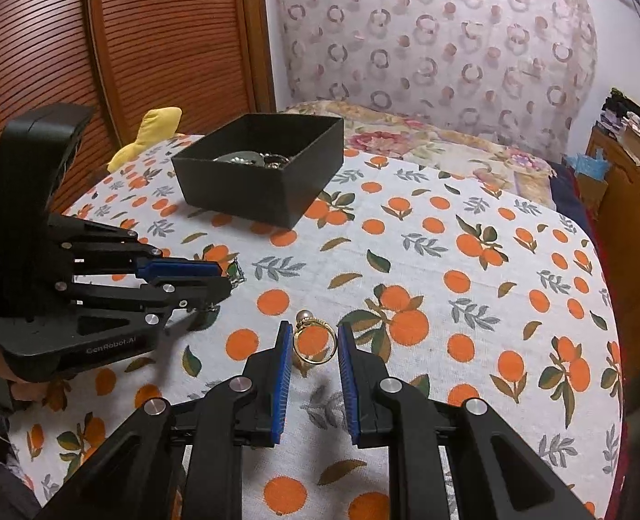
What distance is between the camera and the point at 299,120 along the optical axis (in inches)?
11.26

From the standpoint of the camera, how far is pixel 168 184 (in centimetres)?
31.0

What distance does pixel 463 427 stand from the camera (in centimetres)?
5.9

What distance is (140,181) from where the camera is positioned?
0.331 meters

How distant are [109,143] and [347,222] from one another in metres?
0.925

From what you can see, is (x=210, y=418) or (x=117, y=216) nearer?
(x=210, y=418)

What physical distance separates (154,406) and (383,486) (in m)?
0.110

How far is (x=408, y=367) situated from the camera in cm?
14.6

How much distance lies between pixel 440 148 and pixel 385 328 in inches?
42.43

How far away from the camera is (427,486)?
0.041 meters

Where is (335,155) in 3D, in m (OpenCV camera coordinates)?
(0.016, -0.106, 0.274)

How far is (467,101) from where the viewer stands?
151.2cm

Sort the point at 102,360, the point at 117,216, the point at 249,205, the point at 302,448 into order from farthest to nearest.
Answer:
1. the point at 117,216
2. the point at 249,205
3. the point at 302,448
4. the point at 102,360

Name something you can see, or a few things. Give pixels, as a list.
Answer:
- ring-patterned curtain [431,45]
- gold ring [314,342]

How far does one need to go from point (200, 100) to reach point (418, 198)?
1.074 metres

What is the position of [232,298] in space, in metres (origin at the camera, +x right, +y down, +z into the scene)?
(-0.060, 0.026, 0.185)

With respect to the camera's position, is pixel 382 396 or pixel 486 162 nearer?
pixel 382 396

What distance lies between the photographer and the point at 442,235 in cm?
22.0
